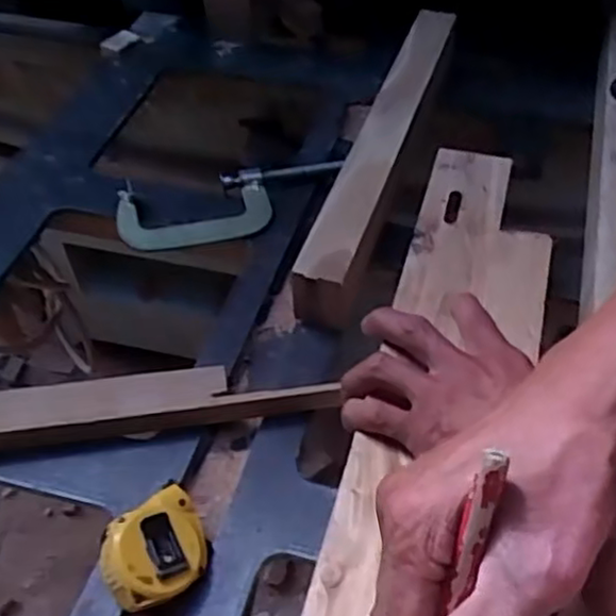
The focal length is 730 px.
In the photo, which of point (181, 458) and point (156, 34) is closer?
point (181, 458)

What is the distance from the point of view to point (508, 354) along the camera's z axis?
405mm

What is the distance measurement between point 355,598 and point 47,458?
0.236 m

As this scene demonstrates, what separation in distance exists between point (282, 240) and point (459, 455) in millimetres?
354

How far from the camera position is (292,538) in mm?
434

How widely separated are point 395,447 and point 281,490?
0.306 ft

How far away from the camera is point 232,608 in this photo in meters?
0.403

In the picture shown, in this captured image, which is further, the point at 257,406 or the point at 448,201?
the point at 448,201

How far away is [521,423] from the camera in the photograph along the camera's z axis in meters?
0.274

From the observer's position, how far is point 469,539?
0.253 m

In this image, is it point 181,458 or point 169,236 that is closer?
point 181,458

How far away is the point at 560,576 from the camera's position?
0.241 metres

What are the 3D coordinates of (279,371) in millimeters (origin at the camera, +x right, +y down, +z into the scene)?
(-21, 48, 535)

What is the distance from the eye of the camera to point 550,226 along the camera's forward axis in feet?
3.245

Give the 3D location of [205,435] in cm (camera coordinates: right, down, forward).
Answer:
(-6.8, 8.7, 48.9)

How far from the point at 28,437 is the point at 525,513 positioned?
0.340 metres

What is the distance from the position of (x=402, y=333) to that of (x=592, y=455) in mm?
178

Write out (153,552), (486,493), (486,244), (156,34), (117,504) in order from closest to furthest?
1. (486,493)
2. (153,552)
3. (117,504)
4. (486,244)
5. (156,34)

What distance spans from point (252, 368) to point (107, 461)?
121 millimetres

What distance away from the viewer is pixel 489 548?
252 mm

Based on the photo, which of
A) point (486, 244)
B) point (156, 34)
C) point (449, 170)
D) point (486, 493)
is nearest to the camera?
point (486, 493)

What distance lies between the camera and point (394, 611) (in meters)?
0.262

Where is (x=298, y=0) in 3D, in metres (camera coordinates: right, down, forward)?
(-0.009, -0.330, 0.805)
